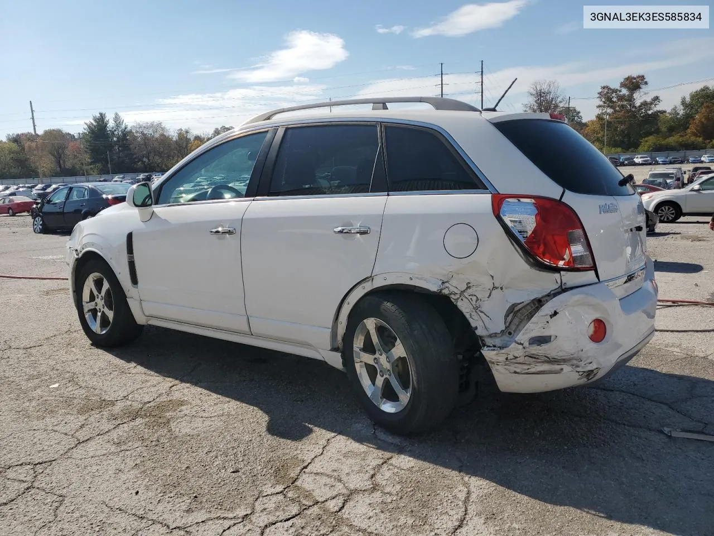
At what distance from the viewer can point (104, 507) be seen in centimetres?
276

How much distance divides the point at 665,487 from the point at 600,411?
884 millimetres

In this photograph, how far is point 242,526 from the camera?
8.41 feet

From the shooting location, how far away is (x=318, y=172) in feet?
12.1

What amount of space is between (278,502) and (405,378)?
967mm

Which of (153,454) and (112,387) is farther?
(112,387)

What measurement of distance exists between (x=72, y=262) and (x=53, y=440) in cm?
223

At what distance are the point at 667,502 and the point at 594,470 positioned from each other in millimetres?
359

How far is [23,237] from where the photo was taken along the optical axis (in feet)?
62.3

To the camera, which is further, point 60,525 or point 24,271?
point 24,271

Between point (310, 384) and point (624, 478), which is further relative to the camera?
point (310, 384)

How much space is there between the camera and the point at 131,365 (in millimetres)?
4762

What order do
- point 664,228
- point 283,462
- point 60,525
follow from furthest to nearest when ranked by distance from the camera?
point 664,228
point 283,462
point 60,525

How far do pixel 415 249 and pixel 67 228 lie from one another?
1859 centimetres

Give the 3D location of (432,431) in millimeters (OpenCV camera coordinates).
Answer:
(426, 929, 3314)

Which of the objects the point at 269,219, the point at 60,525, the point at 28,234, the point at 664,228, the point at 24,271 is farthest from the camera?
the point at 28,234

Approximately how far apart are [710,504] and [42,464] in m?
3.33

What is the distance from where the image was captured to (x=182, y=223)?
430 centimetres

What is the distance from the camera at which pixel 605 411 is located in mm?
3613

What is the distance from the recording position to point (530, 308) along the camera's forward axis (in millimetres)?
2840

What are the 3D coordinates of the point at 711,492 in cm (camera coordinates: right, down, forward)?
(162, 103, 267)

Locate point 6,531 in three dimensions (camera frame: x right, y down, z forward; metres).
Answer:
(-1.56, 1.17, 2.60)

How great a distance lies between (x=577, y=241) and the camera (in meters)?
2.88
